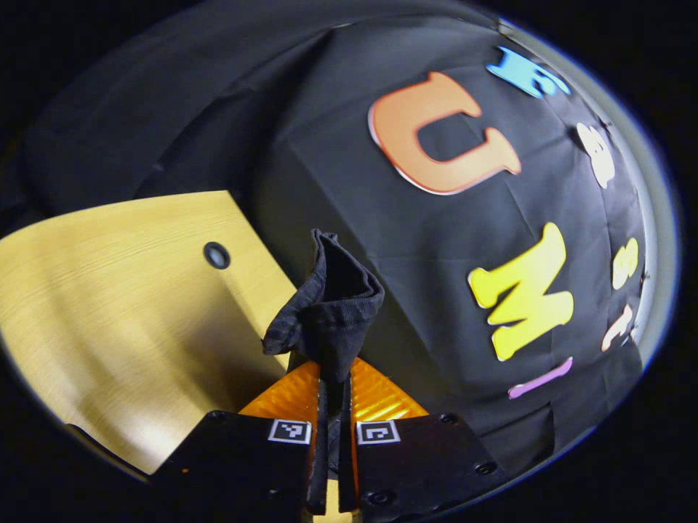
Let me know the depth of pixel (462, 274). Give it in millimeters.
Around 467 millimeters.
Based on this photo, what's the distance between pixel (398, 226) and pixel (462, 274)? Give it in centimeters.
Around 18.9 centimeters.
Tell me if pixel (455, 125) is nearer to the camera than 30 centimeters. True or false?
False.
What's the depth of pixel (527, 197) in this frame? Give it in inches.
Around 15.8 inches.
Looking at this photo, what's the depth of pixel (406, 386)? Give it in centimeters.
Around 56.9 centimeters.
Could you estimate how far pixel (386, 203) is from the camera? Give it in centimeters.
Around 44.4 centimeters.
